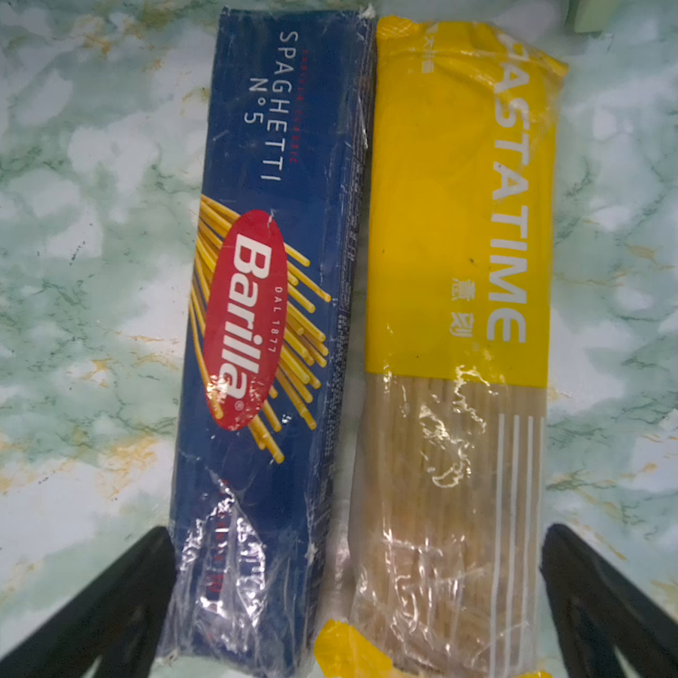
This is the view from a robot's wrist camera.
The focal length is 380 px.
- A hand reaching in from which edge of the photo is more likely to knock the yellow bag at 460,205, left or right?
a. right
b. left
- a.
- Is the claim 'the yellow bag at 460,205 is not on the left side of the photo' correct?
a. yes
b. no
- a.
